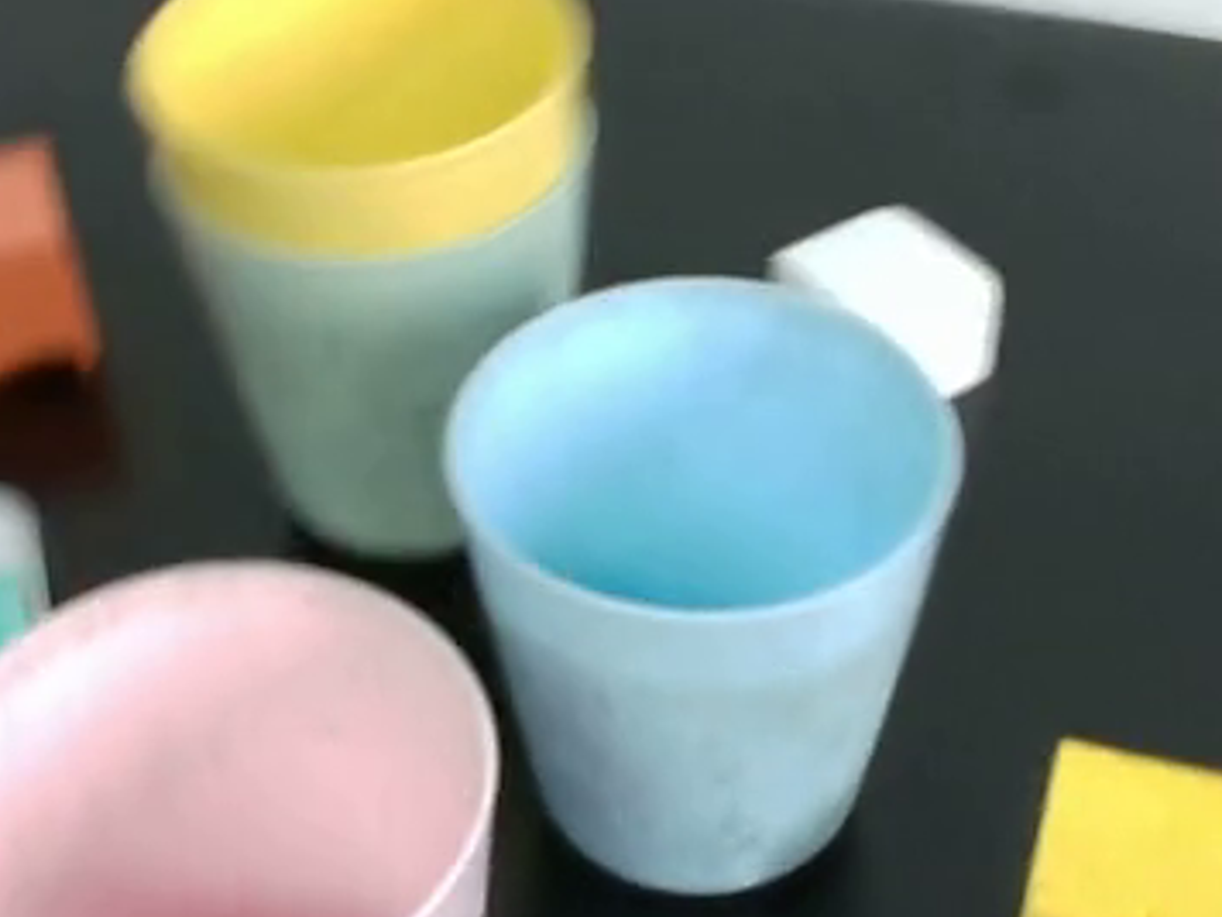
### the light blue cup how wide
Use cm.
7.5 centimeters.

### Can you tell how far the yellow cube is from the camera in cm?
31.4 centimeters.

